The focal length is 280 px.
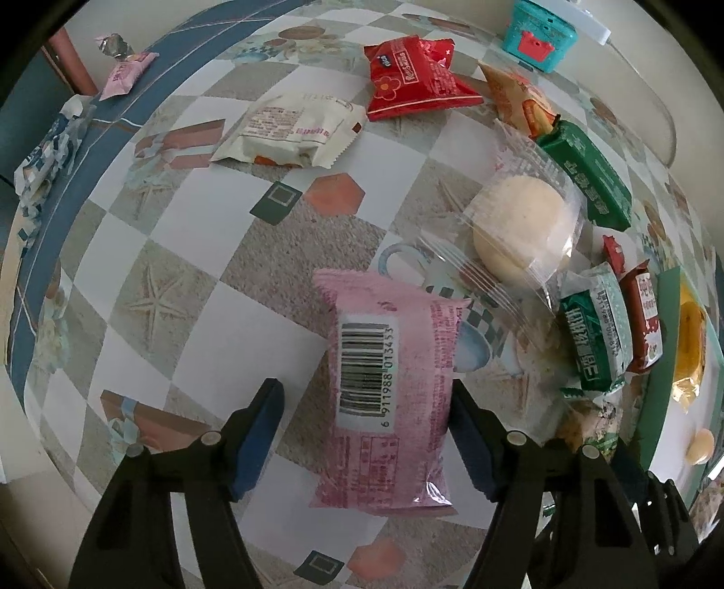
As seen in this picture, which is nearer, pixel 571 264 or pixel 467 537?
pixel 467 537

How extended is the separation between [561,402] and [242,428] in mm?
165

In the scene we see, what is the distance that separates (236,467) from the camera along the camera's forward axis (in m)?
0.061

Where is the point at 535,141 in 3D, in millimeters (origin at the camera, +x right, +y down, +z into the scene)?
(94, -91, 107)

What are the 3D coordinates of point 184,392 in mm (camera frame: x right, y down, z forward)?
(-92, 42, 120)

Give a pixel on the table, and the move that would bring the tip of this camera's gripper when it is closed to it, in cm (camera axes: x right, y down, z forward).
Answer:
(190, 290), offset (-9.1, -4.6, -0.2)

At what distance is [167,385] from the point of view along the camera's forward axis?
12.0 cm

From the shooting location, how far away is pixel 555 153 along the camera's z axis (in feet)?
0.344

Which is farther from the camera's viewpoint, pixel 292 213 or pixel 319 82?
pixel 319 82

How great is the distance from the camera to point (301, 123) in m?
0.128

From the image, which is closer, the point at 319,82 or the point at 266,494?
the point at 266,494

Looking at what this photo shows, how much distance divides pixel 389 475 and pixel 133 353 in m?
0.151

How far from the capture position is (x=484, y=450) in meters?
0.069

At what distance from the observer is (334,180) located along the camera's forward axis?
14.2 cm

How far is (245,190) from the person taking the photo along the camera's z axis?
0.139 metres

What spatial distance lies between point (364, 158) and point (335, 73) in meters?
0.104

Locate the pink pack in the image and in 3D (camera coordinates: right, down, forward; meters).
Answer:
(389, 385), at (0.009, 0.025, 0.090)

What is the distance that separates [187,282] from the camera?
0.129 meters

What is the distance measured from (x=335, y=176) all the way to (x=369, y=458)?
13.9cm
